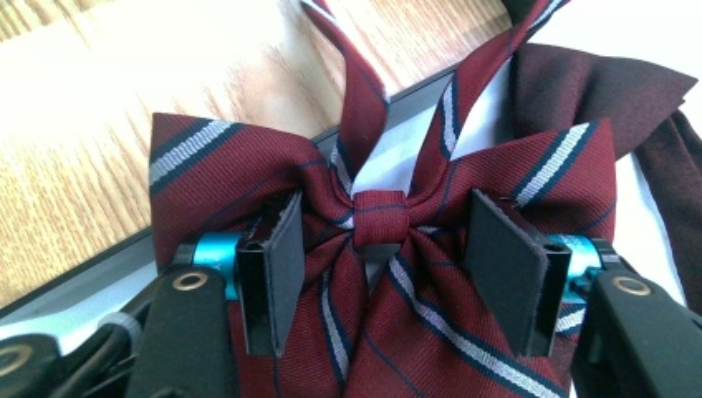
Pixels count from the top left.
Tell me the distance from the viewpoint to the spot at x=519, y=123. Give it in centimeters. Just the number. 12.6
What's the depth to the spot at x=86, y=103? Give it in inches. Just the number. 4.3
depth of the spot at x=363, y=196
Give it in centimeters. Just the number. 9.6
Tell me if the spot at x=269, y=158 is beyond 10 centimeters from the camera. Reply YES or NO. NO
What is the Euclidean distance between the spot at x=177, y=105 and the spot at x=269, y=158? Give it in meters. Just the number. 0.055
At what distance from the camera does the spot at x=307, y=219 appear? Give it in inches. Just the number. 3.7
